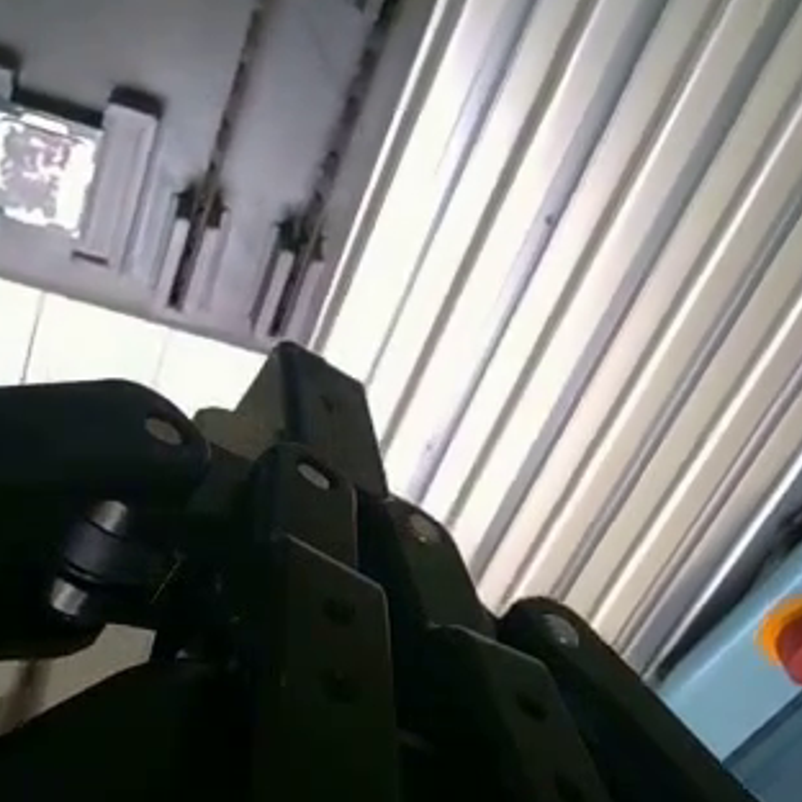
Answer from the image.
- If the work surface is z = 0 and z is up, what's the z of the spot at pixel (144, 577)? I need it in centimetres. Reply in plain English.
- The spot at pixel (144, 577) is 25.4 centimetres above the work surface.
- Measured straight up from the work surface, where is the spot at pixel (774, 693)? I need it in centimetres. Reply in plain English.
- Relative to the work surface, the height of the spot at pixel (774, 693) is 3.4 centimetres.
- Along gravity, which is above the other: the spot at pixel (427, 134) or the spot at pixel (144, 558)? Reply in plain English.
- The one that's higher is the spot at pixel (144, 558).
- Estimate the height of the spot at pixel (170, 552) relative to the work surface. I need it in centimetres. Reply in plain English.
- The spot at pixel (170, 552) is 25.2 centimetres above the work surface.
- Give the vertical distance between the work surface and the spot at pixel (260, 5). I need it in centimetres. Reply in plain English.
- The spot at pixel (260, 5) is 0.0 centimetres above the work surface.
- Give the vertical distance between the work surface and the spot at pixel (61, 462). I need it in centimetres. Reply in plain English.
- Relative to the work surface, the height of the spot at pixel (61, 462) is 25.7 centimetres.
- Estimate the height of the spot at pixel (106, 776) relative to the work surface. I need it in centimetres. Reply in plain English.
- The spot at pixel (106, 776) is 29.0 centimetres above the work surface.
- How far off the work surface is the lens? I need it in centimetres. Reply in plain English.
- The camera is 34.1 centimetres above the work surface.
